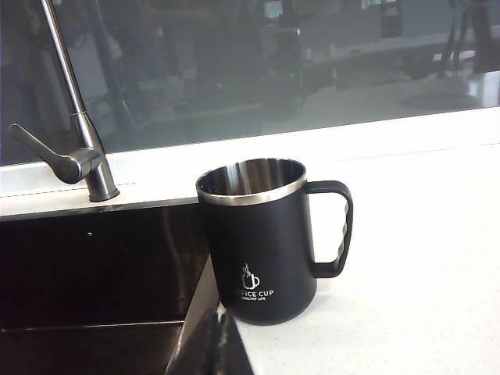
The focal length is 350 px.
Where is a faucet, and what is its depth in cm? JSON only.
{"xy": [86, 163], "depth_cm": 53.3}
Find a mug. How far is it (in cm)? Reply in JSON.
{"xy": [254, 201], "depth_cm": 23.0}
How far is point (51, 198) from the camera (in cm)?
62.6
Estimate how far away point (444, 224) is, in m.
0.37
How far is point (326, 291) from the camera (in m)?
0.30
